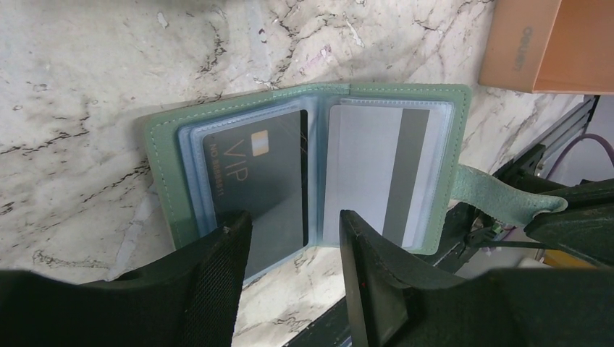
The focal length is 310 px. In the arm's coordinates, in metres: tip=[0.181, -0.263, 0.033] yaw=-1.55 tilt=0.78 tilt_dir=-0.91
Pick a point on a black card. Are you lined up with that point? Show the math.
Black card: pixel (256, 151)
Spot straight below the gripper: (277, 204)
Gap right in the picture ~ -0.010 m
Gap up in the picture ~ 0.031 m
Picture right, in the arm's axes = (cos(yaw), sin(yaw)) = (cos(-1.55), sin(-1.55)) = (0.021, -1.000)
Picture up, in the arm's axes = (-sin(yaw), cos(yaw)) = (1.000, 0.021)
Move = gap right * picture right + gap up * picture up = -0.010 * (0.021, -1.000) + 0.031 * (1.000, 0.021) = (0.031, 0.011) m
Goal = tip + move = (0.181, -0.263) + (0.031, 0.011) = (0.212, -0.252) m
Distance to move = sqrt(0.031**2 + 0.011**2) = 0.033 m
Lined up (within 0.02 m)? 0.033 >= 0.02, so no
